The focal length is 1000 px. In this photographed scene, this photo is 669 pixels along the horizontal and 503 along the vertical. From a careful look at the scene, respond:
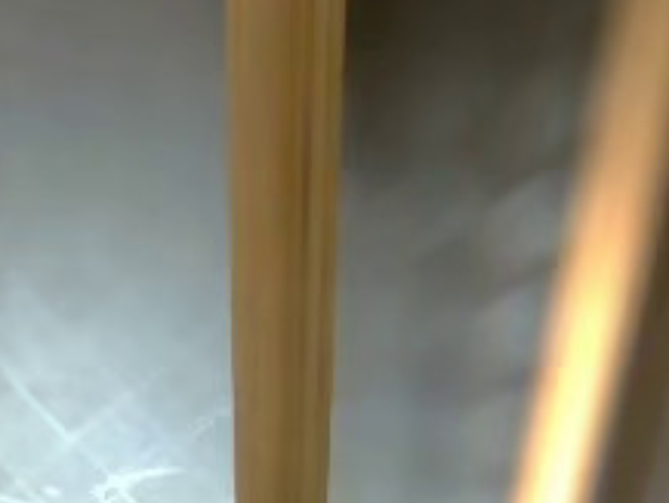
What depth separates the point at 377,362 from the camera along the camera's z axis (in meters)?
0.158

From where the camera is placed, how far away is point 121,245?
0.151 metres

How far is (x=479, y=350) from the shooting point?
6.20 inches

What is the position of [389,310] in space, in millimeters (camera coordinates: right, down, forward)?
(8, 9, 155)

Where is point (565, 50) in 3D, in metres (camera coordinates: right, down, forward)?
(0.032, -0.028, 0.146)

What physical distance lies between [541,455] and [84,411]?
74 mm

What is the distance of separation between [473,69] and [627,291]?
41 mm

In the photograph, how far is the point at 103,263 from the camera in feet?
0.498

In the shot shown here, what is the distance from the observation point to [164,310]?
15.4 centimetres

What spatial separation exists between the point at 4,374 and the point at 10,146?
0.121 ft

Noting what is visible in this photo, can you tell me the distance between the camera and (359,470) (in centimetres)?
16.2

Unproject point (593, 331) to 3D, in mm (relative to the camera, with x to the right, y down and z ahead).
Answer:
(39, 13, 157)

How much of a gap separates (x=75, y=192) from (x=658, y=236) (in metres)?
0.087

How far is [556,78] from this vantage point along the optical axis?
147 millimetres

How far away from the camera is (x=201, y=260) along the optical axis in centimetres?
15.2

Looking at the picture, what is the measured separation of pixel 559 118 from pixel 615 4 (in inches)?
0.66

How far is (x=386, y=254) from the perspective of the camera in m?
0.153

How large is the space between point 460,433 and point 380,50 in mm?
61
